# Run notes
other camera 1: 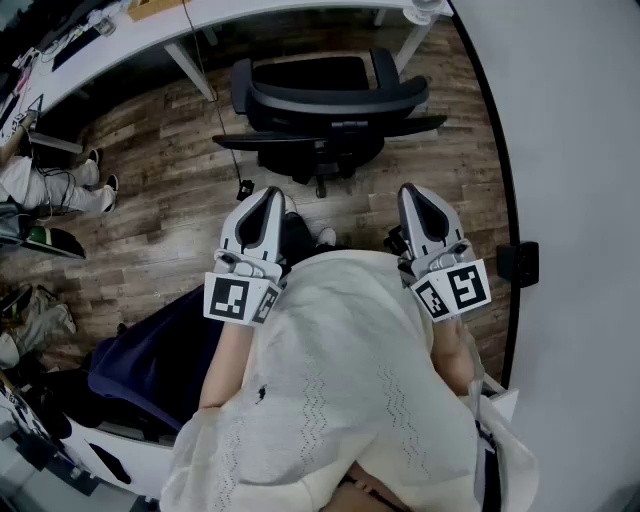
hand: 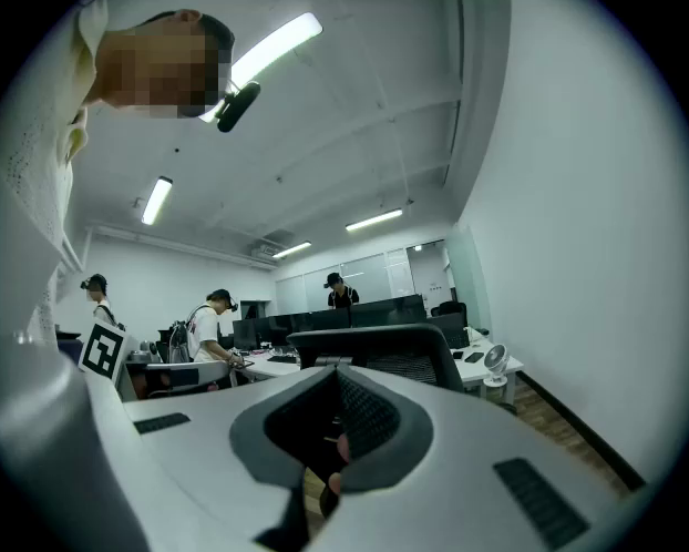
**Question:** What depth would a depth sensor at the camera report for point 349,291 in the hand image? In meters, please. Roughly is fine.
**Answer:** 2.1

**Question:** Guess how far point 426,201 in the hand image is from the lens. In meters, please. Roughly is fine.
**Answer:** 3.0

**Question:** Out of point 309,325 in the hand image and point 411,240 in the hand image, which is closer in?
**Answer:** point 309,325 in the hand image

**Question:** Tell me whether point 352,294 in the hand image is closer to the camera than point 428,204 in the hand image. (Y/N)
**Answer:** Y

